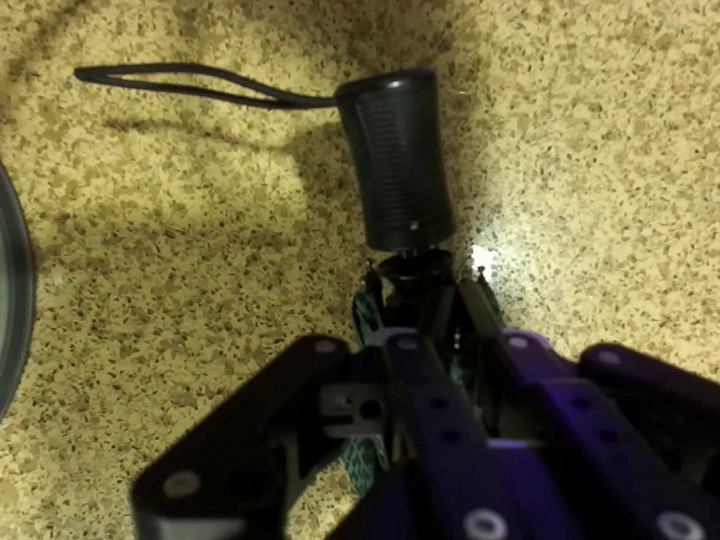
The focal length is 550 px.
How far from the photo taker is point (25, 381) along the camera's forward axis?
0.272 meters

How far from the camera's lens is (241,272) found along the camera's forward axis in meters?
0.276

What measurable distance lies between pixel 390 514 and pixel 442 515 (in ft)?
0.043

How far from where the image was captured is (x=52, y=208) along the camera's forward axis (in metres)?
0.273

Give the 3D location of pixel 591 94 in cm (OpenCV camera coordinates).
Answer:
(11.7, -8.9, 28.1)

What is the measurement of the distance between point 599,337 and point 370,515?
0.764 ft

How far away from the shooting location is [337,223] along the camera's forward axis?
0.277 meters

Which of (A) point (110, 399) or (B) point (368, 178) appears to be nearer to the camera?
(B) point (368, 178)

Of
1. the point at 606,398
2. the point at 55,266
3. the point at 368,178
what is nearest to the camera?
the point at 606,398

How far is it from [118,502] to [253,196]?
0.550 feet

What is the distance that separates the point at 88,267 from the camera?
0.273 meters

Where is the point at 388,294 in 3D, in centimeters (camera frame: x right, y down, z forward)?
(0.9, 0.8, 18.2)

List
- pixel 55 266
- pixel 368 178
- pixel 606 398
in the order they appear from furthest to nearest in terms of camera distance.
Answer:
pixel 55 266 → pixel 368 178 → pixel 606 398

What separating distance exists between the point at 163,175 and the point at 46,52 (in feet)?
0.276

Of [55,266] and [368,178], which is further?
[55,266]

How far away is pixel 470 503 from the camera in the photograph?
0.238 ft

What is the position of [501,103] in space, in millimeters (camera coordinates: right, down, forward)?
(71, -84, 280)

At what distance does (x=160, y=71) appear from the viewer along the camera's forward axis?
0.274 meters

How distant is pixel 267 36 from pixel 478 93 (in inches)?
4.32

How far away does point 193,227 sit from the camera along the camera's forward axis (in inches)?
10.82

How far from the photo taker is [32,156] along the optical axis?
0.893ft

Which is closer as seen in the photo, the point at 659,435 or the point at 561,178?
the point at 659,435

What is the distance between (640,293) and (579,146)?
0.081 meters
